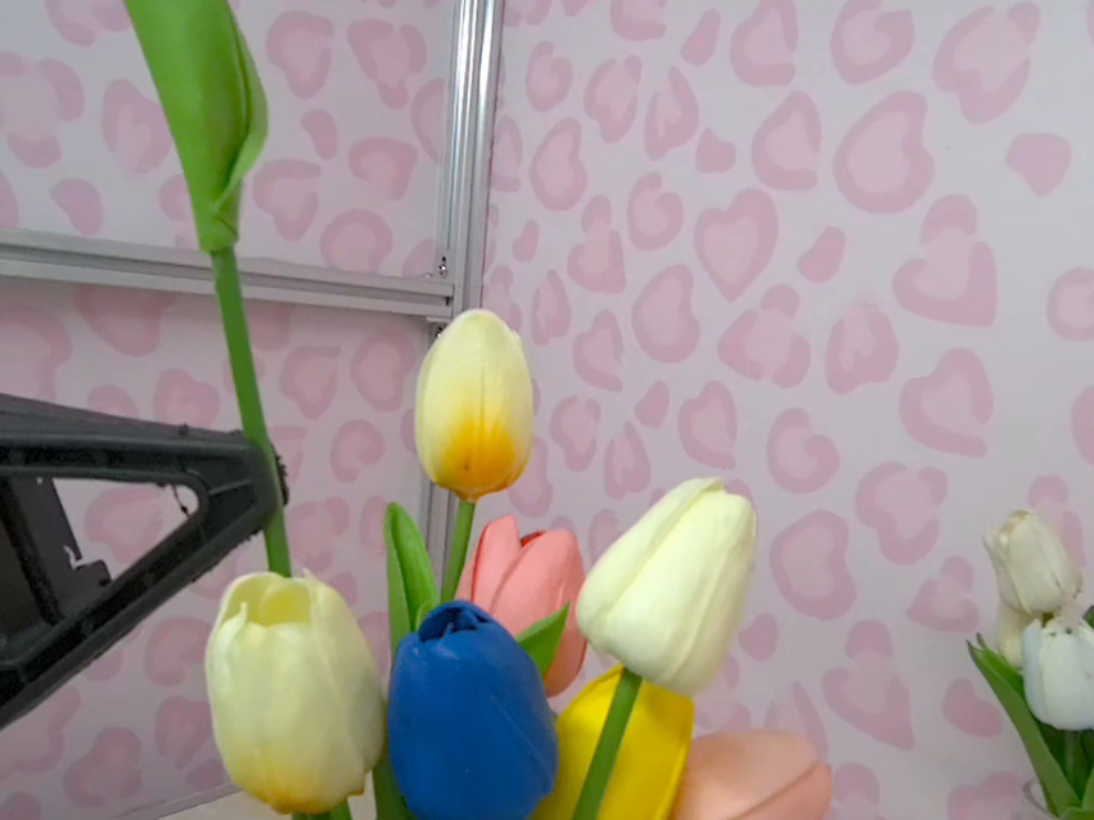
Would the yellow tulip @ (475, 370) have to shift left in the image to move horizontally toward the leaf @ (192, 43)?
Yes
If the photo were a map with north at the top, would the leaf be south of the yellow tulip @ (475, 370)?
No
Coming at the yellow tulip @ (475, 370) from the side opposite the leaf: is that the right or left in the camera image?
Right
